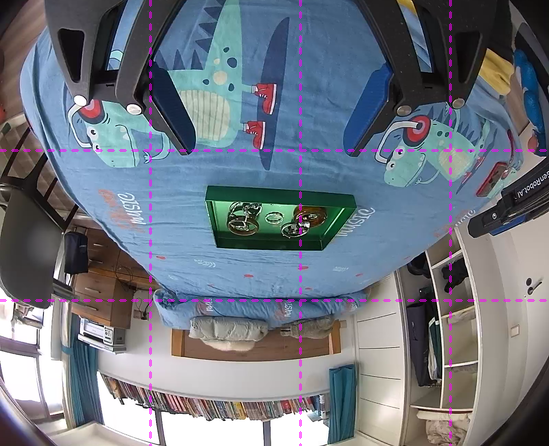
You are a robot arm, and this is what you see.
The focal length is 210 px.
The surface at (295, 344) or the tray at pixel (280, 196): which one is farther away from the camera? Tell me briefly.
The surface at (295, 344) is further away.
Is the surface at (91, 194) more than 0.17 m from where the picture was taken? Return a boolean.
true
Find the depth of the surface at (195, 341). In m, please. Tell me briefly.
About 1.51 m.
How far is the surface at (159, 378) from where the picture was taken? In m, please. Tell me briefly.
The depth is 1.28 m.
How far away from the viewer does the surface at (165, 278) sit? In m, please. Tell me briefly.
Roughly 1.05 m.
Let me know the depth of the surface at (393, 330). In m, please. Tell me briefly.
1.30 m.
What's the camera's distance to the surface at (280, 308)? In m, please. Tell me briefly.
1.36 m, roughly.
